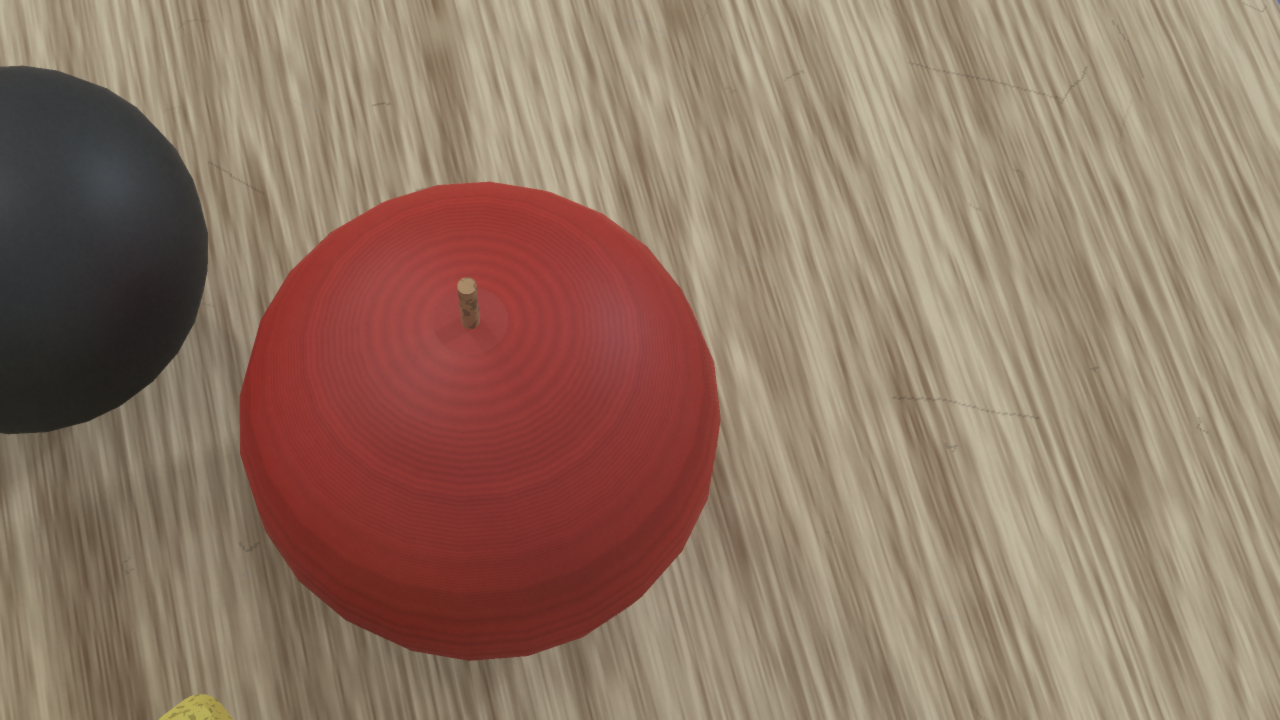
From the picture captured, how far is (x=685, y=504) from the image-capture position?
0.31 meters

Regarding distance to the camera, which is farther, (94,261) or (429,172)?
(429,172)

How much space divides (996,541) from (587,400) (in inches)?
3.53

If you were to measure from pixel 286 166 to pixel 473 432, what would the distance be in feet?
0.35

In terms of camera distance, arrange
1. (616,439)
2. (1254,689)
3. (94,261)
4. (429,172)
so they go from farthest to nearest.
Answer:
(429,172)
(1254,689)
(94,261)
(616,439)

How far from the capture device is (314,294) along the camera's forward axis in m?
0.30

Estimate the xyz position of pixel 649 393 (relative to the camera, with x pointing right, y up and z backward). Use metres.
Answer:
(0.001, -0.005, -0.301)

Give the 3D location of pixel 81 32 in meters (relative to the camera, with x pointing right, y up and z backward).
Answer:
(-0.100, 0.058, -0.391)

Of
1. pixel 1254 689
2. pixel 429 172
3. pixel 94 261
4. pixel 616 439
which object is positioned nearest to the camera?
pixel 616 439

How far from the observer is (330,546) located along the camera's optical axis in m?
0.30

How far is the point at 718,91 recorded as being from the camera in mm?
389

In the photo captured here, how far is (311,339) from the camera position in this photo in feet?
0.98

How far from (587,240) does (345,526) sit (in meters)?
0.05

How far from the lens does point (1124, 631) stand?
0.35m

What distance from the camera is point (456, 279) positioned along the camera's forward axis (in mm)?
298

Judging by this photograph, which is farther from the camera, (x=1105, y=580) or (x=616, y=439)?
(x=1105, y=580)

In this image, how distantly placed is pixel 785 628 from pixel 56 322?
0.12 meters

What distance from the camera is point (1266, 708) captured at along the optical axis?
34.2 cm

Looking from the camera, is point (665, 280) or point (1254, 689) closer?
point (665, 280)

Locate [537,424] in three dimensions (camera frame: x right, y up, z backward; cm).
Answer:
(-1.4, -0.9, -29.2)

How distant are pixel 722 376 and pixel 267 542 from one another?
0.260 feet

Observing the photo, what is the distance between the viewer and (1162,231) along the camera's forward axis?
37.8 cm
